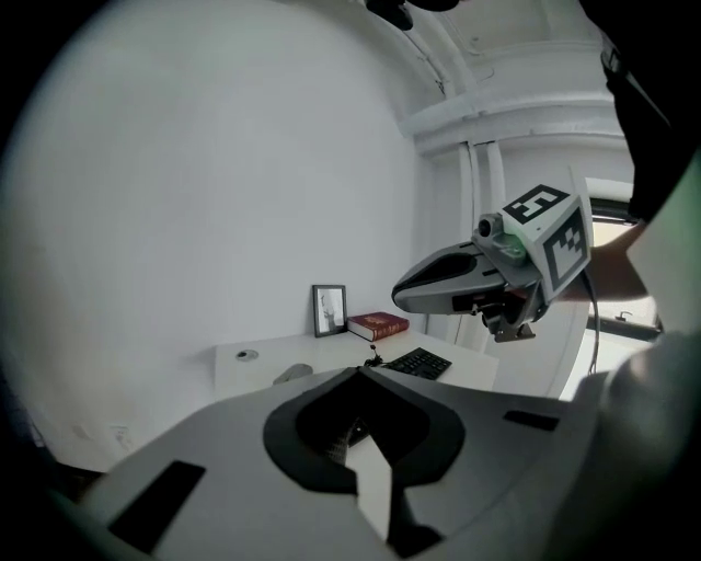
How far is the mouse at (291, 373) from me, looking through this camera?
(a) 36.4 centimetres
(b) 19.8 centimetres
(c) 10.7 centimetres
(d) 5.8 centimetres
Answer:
(a) 36.4 centimetres
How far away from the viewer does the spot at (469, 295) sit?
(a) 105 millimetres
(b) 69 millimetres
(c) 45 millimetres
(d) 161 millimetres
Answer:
(a) 105 millimetres
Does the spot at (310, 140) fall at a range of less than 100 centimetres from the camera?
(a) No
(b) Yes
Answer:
(b) Yes
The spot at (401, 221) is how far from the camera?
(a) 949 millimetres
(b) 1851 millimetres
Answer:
(a) 949 millimetres
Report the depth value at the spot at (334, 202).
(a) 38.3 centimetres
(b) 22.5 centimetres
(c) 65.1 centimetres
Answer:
(c) 65.1 centimetres
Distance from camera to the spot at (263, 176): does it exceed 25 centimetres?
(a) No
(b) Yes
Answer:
(b) Yes
